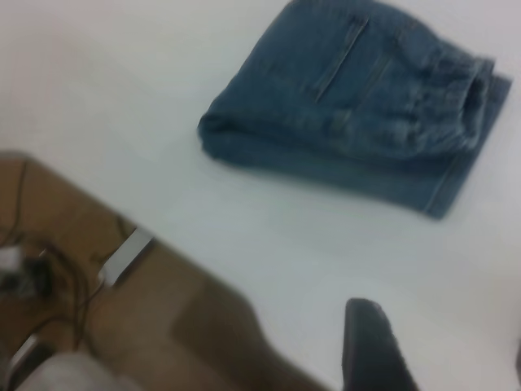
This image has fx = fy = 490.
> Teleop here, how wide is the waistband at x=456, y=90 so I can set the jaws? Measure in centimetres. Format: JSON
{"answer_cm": 6.0}
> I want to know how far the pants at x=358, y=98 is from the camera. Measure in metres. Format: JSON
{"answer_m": 0.503}
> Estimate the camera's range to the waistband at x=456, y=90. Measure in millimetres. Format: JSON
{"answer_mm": 449}
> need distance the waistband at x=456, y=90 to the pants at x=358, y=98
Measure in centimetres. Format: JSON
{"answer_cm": 9.4}
